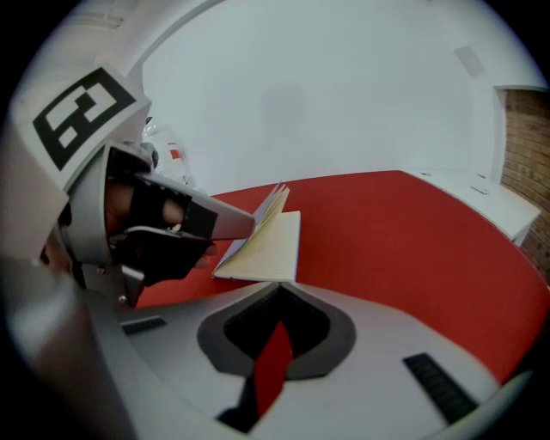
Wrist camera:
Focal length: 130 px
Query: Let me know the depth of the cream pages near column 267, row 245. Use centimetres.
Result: 25.5
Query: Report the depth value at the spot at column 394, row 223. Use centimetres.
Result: 22.3
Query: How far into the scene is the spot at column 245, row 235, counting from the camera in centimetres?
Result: 11.5
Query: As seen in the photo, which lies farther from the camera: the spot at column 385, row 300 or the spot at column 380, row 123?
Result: spot at column 380, row 123
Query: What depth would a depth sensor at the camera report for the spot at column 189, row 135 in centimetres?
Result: 64.3
